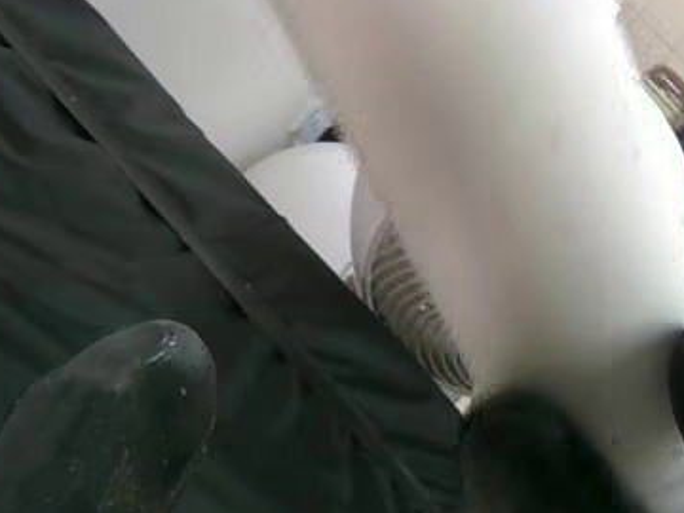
### Judging from the image, how far is the surface at x=631, y=373 from the surface at x=527, y=204?
about 27 millimetres

### What is the distance between the camera and the surface at x=631, y=373?
about 99 millimetres

### Am I right that the surface at x=10, y=320 is closer to the camera than the surface at x=527, y=204, or not?
no

### the surface at x=52, y=415 further than 140 millimetres from cam
no

### Tell me how far it is between the surface at x=10, y=320 and the surface at x=612, y=151.
about 301 millimetres

### i need the depth for the surface at x=508, y=464
about 98 millimetres

### So is the surface at x=101, y=360 further from the camera than 40 millimetres, would you say?
yes

### Please tell me the depth of the surface at x=612, y=151 as seen from the camera.
about 95 millimetres

